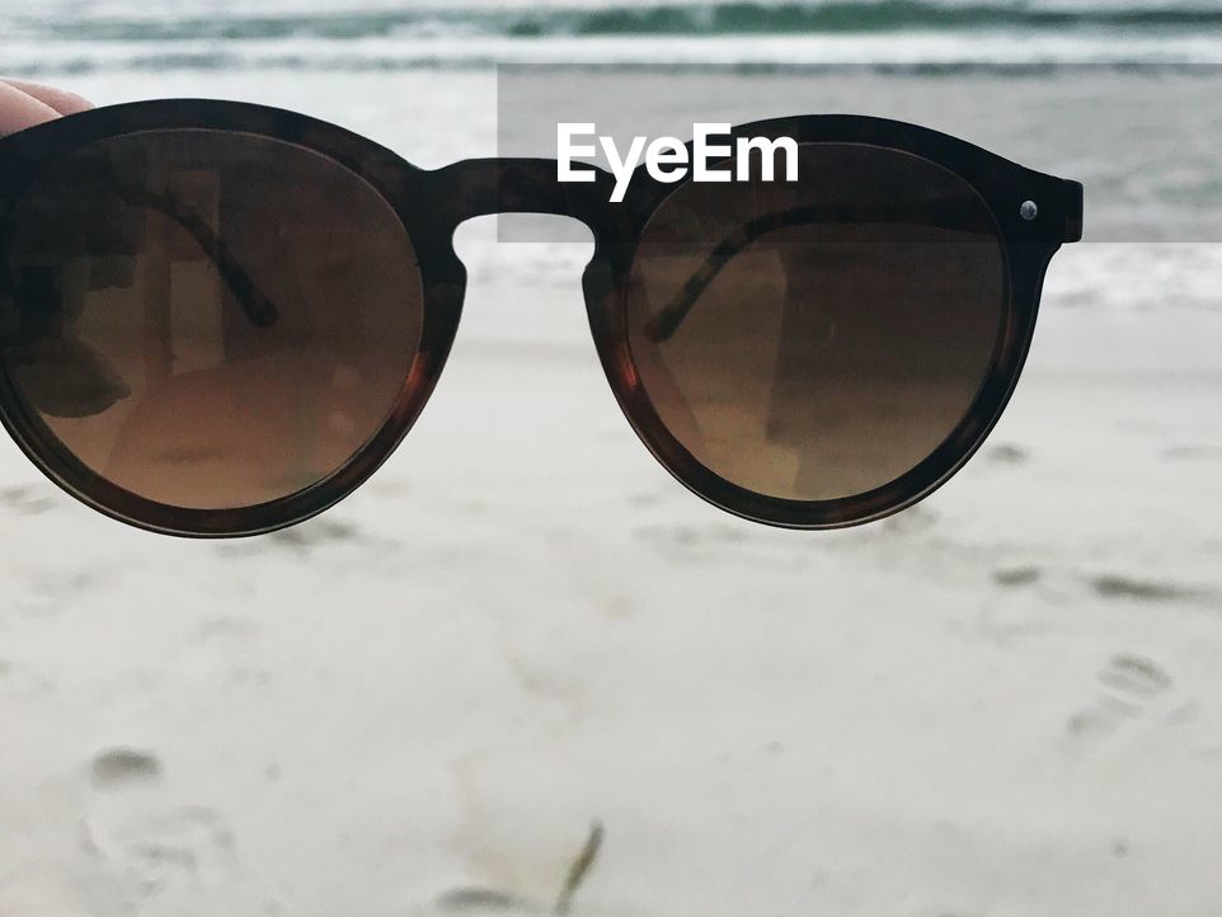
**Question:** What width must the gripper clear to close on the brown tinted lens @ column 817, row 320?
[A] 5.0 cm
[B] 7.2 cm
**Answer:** A

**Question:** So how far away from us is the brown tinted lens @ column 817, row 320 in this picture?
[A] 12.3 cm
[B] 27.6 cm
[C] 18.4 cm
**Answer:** B

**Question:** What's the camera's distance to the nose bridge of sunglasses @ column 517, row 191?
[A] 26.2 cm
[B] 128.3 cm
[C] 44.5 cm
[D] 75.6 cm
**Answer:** A

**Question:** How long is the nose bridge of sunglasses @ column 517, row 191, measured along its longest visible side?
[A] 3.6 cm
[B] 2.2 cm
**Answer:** B

